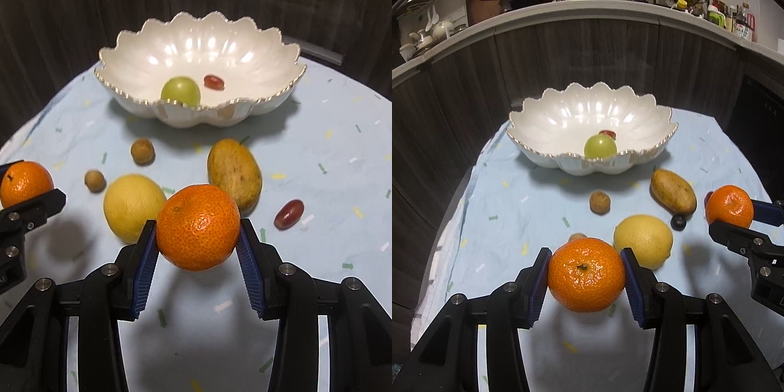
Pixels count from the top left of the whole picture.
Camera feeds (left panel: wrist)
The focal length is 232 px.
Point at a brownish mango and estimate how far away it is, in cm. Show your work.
Position in the image: (234, 173)
Edge pixels: (210, 149), (260, 196)
Size in the image = sqrt((260 - 210)^2 + (196 - 149)^2) = 69 px
True size ≈ 6.4 cm
Distance = focal length * true size / size in the image = 232 * 6.4 / 69 = 21.5 cm
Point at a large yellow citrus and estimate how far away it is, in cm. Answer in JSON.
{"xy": [134, 207], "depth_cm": 16.5}
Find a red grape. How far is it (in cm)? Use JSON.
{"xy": [214, 82], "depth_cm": 30.4}
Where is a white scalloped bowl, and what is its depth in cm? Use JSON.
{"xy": [291, 83], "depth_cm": 21.6}
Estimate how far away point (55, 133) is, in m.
0.279
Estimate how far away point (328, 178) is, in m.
0.225
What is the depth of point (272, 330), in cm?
14.3
